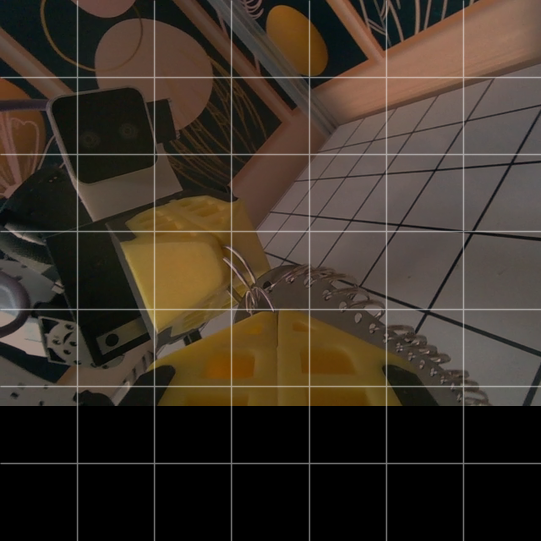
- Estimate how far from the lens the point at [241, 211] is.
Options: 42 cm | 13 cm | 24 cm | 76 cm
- 13 cm
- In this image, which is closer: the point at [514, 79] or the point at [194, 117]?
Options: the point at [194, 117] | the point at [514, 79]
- the point at [514, 79]
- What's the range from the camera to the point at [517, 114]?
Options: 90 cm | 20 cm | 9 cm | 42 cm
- 42 cm
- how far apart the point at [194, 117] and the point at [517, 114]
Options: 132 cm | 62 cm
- 62 cm
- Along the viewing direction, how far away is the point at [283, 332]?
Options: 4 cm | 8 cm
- 8 cm
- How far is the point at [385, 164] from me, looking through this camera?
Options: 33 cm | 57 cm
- 57 cm
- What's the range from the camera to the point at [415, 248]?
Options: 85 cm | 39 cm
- 39 cm
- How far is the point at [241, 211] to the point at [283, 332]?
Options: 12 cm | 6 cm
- 6 cm
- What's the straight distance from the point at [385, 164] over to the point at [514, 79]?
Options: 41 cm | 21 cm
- 21 cm
